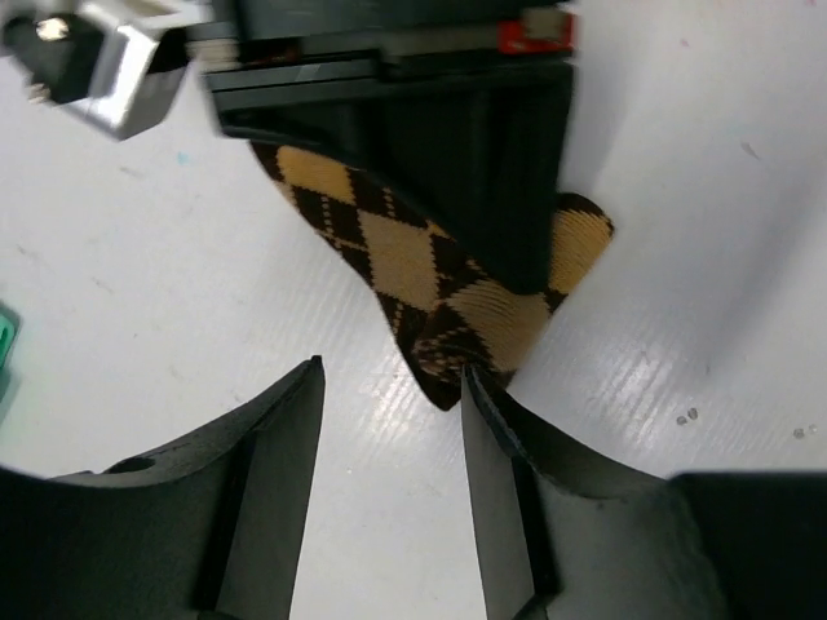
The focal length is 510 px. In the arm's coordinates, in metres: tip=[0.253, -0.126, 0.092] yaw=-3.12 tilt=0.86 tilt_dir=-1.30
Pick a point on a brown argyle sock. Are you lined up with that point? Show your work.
Brown argyle sock: at (452, 317)
Where the gripper would land if lowered straight down: (428, 354)
Error right in the picture ≈ 0.009 m
Error up in the picture ≈ 0.015 m
Picture right, in the arm's axes = (cos(yaw), sin(yaw)) = (cos(-3.12), sin(-3.12)) = (-1.000, -0.022)
Picture up, in the arm's axes = (-sin(yaw), cos(yaw)) = (0.022, -1.000)
Move = error right × picture right + error up × picture up = 0.009 × (-1.000, -0.022) + 0.015 × (0.022, -1.000) = (-0.009, -0.015) m
Goal = tip + move = (0.253, -0.126) + (-0.009, -0.015) = (0.244, -0.141) m
Length of the move = √((-0.009)² + (-0.015)²) = 0.017 m
Lined up (within 0.02 m)? 0.017 < 0.02, so yes
